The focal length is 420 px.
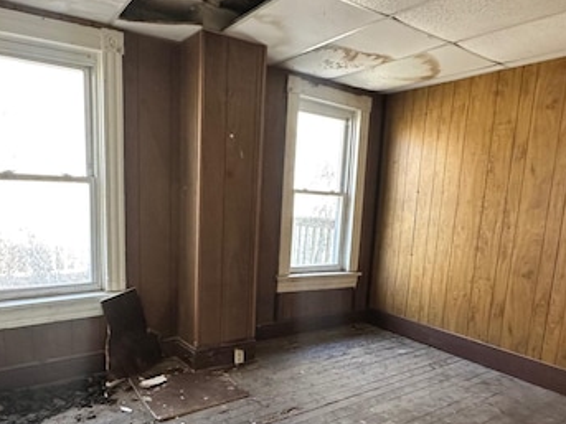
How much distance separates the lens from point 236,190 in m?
3.08

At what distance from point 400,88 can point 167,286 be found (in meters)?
2.75

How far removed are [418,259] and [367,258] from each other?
587mm

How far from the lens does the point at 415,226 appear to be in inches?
157

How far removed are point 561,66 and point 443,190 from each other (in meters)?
1.19

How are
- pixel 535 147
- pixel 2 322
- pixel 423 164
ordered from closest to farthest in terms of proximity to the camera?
1. pixel 2 322
2. pixel 535 147
3. pixel 423 164

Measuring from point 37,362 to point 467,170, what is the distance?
3.50 metres

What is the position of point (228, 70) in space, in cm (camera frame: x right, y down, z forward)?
(-37, -93, 301)

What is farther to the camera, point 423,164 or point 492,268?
point 423,164

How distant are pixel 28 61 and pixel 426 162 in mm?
3121

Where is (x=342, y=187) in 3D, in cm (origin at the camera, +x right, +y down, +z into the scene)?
(58, -21, 420)

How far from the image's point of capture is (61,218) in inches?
110

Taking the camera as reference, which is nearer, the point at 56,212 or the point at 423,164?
the point at 56,212

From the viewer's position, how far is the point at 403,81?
3.83 m

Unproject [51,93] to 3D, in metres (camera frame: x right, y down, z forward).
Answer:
(-1.44, -0.72, 2.76)

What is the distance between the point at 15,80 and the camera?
265 cm

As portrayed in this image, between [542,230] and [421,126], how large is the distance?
142 cm

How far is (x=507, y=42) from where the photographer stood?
9.30 feet

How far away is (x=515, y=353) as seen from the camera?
3.12m

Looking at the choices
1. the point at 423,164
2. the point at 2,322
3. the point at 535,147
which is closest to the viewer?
the point at 2,322

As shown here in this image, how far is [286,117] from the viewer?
372 cm

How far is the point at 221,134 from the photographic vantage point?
9.81 ft
